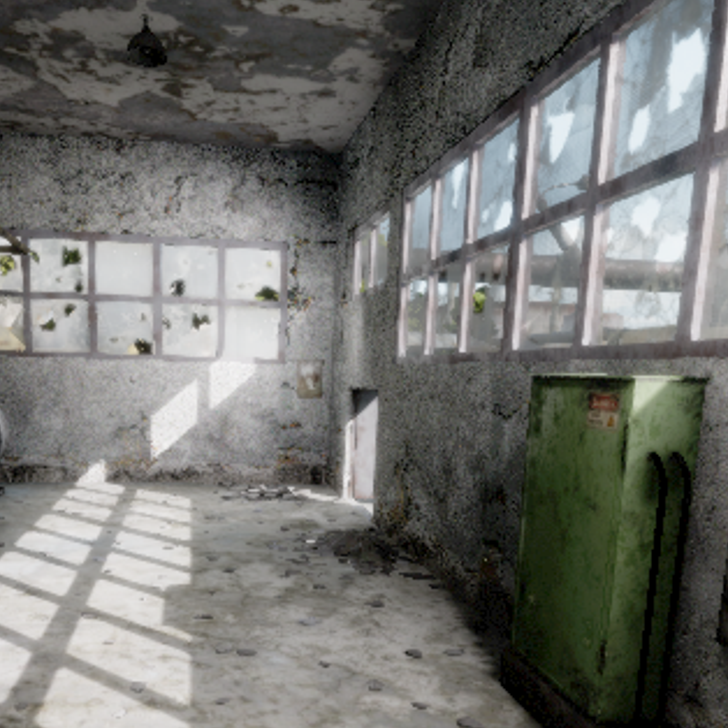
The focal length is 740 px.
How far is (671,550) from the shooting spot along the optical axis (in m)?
4.59

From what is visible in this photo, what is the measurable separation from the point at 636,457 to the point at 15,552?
25.8 ft

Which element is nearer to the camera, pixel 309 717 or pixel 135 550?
pixel 309 717

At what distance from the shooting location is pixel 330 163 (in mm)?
16370

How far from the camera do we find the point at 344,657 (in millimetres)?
6146

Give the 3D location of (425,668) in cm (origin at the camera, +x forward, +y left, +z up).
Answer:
(601, -51, -260)

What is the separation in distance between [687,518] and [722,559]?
0.96 ft

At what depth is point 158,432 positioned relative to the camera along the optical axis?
50.7 feet

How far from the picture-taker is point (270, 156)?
1608 cm

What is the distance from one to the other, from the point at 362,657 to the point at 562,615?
6.47 feet

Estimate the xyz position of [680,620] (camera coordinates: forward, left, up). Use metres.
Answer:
(4.59, -1.94, -1.61)

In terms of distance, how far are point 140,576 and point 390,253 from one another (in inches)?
246

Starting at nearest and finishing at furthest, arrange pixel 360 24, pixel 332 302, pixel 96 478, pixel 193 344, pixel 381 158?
pixel 360 24 → pixel 381 158 → pixel 96 478 → pixel 332 302 → pixel 193 344

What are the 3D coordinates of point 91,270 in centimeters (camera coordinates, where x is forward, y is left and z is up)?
(1525, 562, 182)

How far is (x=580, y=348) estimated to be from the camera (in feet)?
20.3

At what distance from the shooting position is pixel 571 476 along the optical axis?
5.09 meters

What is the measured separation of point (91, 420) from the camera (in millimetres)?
15131

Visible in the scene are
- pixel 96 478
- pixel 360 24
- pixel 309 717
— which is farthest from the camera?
pixel 96 478

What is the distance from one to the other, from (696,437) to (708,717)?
5.39 feet

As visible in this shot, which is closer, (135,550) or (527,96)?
(527,96)

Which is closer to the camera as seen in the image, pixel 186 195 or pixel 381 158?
pixel 381 158

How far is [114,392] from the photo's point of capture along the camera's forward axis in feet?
50.0

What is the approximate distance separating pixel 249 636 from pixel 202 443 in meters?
9.50
